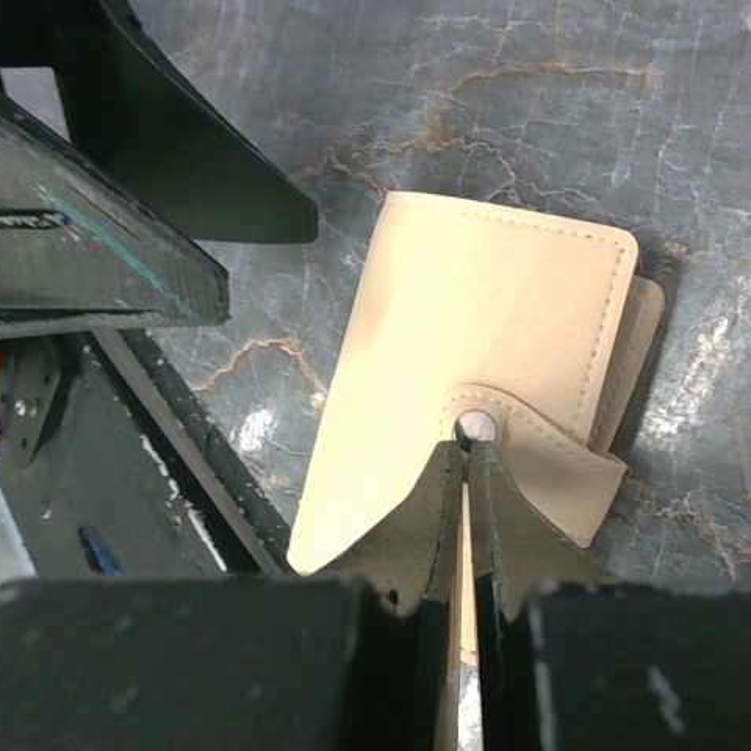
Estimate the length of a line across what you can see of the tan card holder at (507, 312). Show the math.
True size ~ 7.5 cm
Opposite edges: (335, 372), (614, 435)
Apparent size = sqrt((614 - 335)**2 + (435 - 372)**2) = 286 px
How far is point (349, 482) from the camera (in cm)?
17.6
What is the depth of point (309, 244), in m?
0.23
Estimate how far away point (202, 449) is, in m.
0.27
